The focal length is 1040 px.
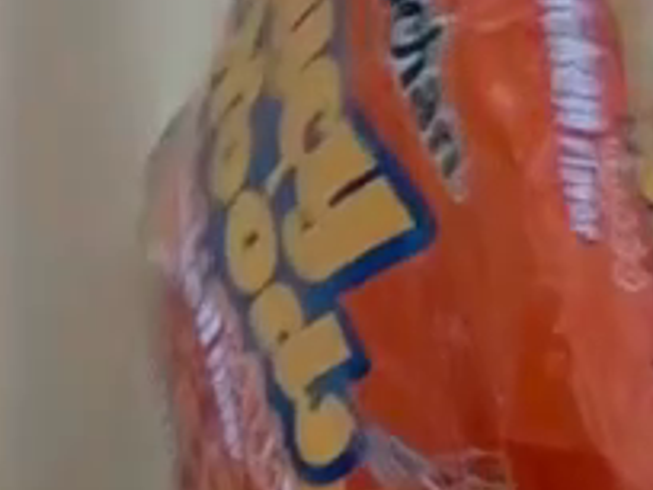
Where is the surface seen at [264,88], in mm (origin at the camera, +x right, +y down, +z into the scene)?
(-7, -18, 128)

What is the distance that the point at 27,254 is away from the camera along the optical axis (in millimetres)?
268

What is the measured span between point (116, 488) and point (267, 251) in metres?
0.15

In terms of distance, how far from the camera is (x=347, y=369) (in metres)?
0.11

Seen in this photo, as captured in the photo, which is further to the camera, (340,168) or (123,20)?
(123,20)

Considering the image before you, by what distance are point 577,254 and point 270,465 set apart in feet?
0.17

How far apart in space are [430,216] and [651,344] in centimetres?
2.5

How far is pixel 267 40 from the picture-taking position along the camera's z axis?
0.422 feet

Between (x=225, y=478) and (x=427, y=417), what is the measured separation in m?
0.04

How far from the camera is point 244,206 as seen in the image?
0.427ft

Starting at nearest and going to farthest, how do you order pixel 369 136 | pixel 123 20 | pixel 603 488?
pixel 603 488 → pixel 369 136 → pixel 123 20

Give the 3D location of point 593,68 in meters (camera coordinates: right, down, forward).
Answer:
(0.025, -0.016, 0.098)

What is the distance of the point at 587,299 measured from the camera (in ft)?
0.29

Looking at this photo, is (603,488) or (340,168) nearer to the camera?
(603,488)

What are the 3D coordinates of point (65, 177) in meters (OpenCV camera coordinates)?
(-0.065, -0.016, 0.273)

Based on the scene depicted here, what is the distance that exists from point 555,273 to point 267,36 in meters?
0.05

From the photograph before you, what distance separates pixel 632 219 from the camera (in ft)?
0.30

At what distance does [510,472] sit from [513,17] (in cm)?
4.3

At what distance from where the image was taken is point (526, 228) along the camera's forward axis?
3.64 inches

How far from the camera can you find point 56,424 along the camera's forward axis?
10.18 inches

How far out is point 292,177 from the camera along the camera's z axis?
0.12 m

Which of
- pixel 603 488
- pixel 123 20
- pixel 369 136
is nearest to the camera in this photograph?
pixel 603 488
